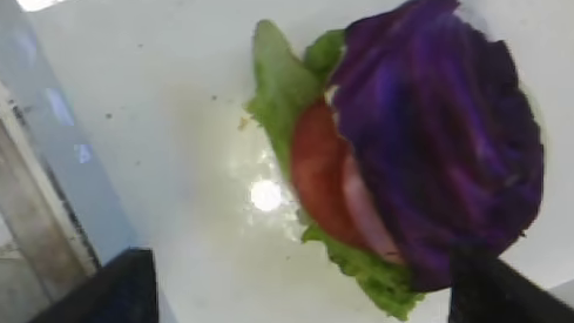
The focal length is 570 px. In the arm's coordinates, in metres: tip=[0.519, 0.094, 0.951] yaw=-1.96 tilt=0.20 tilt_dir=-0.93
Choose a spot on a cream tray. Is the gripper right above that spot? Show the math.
Cream tray: pixel (218, 289)
Spot straight below the gripper: (271, 168)
Gap right in the picture ≈ -0.023 m
Gap up in the picture ≈ -0.053 m
Picture right, in the arm's axes = (cos(yaw), sin(yaw)) = (cos(-1.96), sin(-1.96)) = (-0.379, -0.925)
Picture up, in the arm's axes = (-sin(yaw), cos(yaw)) = (0.925, -0.379)
Move = gap right × picture right + gap up × picture up = -0.023 × (-0.379, -0.925) + (-0.053) × (0.925, -0.379) = (-0.040, 0.041) m
Target = tip + move = (0.519, 0.094) + (-0.040, 0.041) = (0.479, 0.135) m
Distance to move = √((-0.040)² + 0.041²) = 0.057 m
Lined up (within 0.02 m)? 0.057 ≥ 0.02, so no
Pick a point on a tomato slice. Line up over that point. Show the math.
Tomato slice: pixel (317, 174)
Spot straight below the gripper: (271, 168)
Gap right in the picture ≈ 0.014 m
Gap up in the picture ≈ 0.006 m
Picture right, in the arm's axes = (cos(yaw), sin(yaw)) = (cos(-1.96), sin(-1.96)) = (-0.379, -0.925)
Picture up, in the arm's axes = (-sin(yaw), cos(yaw)) = (0.925, -0.379)
Move = gap right × picture right + gap up × picture up = 0.014 × (-0.379, -0.925) + 0.006 × (0.925, -0.379) = (0.000, -0.015) m
Target = tip + move = (0.519, 0.094) + (0.000, -0.015) = (0.519, 0.079) m
Distance to move = √(0.000² + (-0.015)²) = 0.015 m
Lined up to begin with (within 0.02 m)? 0.015 < 0.02, so yes
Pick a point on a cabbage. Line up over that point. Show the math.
Cabbage: pixel (440, 135)
Spot straight below the gripper: (271, 168)
Gap right in the picture ≈ 0.051 m
Gap up in the picture ≈ 0.021 m
Picture right, in the arm's axes = (cos(yaw), sin(yaw)) = (cos(-1.96), sin(-1.96)) = (-0.379, -0.925)
Picture up, in the arm's axes = (-sin(yaw), cos(yaw)) = (0.925, -0.379)
Move = gap right × picture right + gap up × picture up = 0.051 × (-0.379, -0.925) + 0.021 × (0.925, -0.379) = (0.000, -0.055) m
Target = tip + move = (0.519, 0.094) + (0.000, -0.055) = (0.519, 0.039) m
Distance to move = √(0.000² + (-0.055)²) = 0.055 m
Lined up to begin with (within 0.02 m)? 0.055 ≥ 0.02, so no
